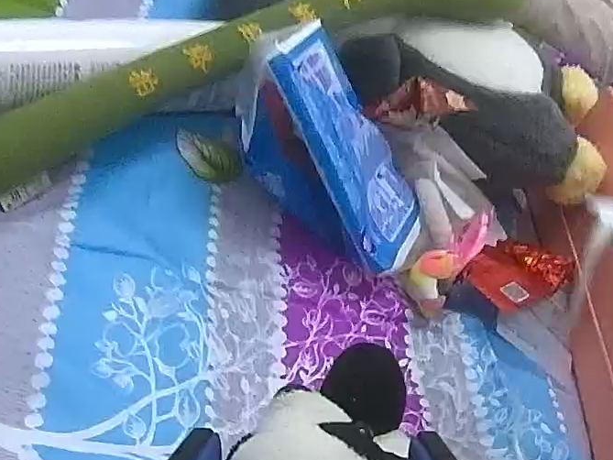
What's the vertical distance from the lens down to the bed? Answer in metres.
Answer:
approx. 0.276m
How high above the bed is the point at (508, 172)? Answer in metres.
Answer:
approx. 0.051m
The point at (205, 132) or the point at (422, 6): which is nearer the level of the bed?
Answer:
the point at (205, 132)
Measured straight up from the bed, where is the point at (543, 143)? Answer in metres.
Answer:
approx. 0.079m
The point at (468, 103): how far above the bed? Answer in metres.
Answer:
approx. 0.079m
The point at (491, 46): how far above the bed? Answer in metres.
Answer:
approx. 0.096m
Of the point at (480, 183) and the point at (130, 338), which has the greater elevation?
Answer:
the point at (480, 183)
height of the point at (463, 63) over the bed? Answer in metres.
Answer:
approx. 0.084m
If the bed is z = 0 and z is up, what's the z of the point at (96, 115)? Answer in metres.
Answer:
approx. 0.030m
